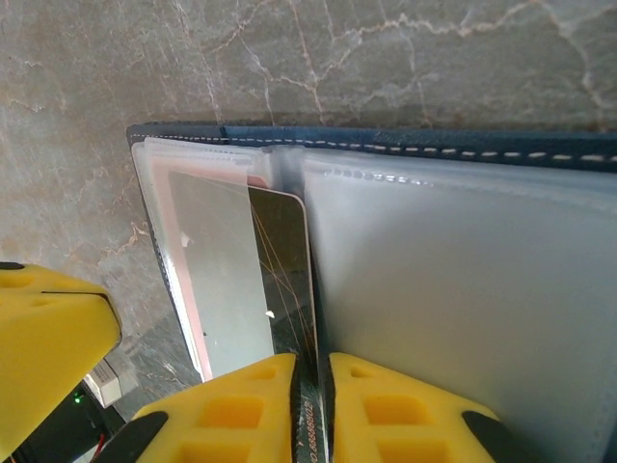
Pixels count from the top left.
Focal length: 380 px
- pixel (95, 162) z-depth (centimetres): 16.9
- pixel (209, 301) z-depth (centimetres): 12.3
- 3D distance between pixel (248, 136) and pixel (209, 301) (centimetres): 5.8
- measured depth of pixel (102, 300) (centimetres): 10.6
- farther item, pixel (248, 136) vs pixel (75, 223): pixel (75, 223)
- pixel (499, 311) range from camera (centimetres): 6.0
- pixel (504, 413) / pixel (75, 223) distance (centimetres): 24.2
